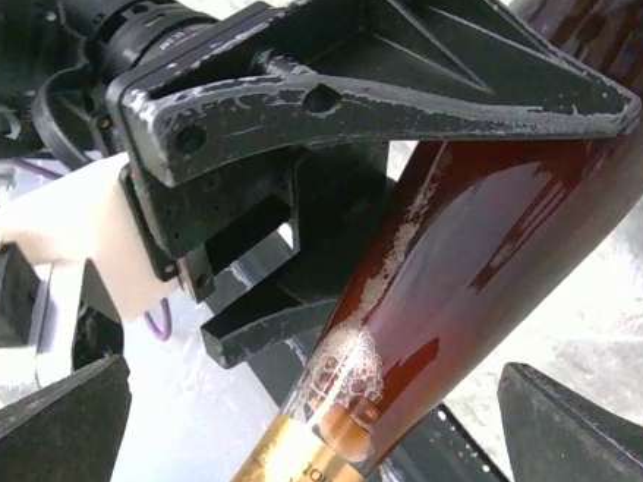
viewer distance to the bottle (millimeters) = 171
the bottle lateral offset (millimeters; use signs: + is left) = -52
